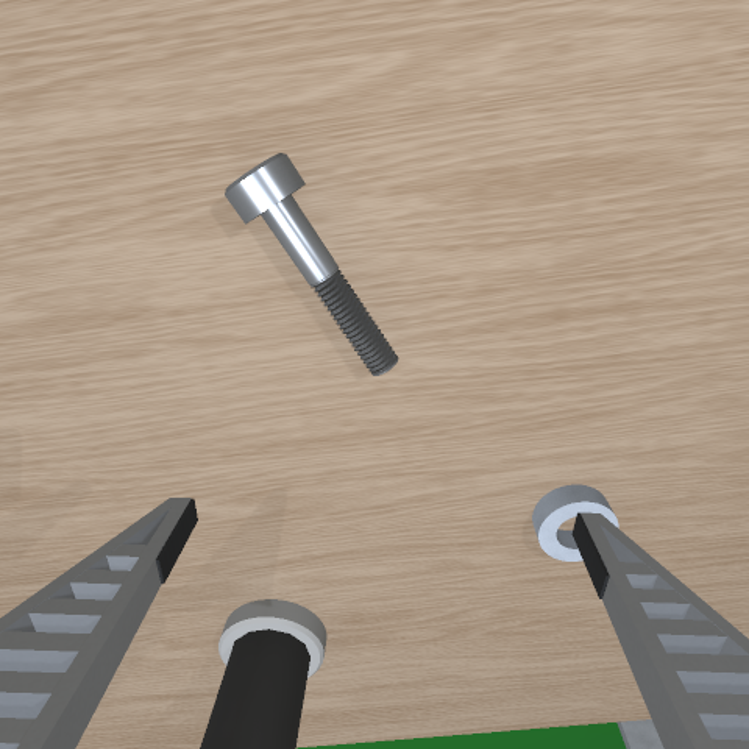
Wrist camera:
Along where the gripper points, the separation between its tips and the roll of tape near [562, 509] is 187 mm.
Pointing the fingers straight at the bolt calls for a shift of 46 mm to the left and 22 mm up.
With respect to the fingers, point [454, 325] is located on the right.
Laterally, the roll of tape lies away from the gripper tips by 117 mm to the right.
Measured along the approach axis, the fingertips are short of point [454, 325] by 204 mm.
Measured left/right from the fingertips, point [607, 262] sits 125 mm to the right.
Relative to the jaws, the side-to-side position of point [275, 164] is 58 mm to the left.
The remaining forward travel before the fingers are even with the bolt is 175 mm.
